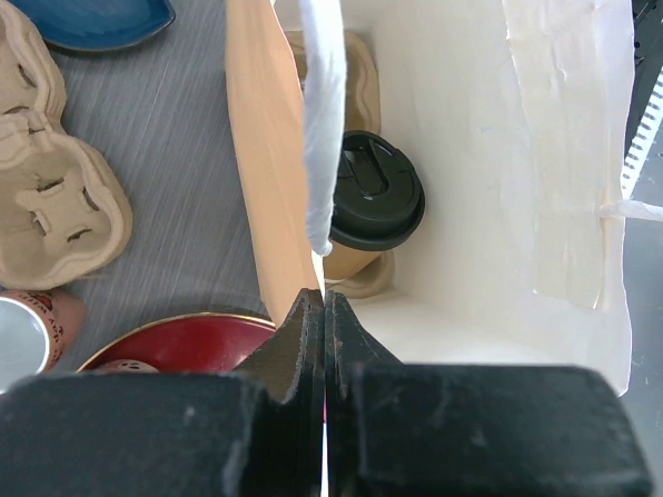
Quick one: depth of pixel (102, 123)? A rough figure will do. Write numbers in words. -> fifteen inches
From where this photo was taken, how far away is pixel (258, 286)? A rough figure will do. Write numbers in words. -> sixteen inches
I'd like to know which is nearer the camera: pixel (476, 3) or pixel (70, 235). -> pixel (476, 3)
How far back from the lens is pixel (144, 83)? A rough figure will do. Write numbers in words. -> fifteen inches
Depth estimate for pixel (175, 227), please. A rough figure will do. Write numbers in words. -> fifteen inches
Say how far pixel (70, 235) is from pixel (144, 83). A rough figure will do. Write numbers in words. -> six inches
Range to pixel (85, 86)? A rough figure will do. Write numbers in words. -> fourteen inches
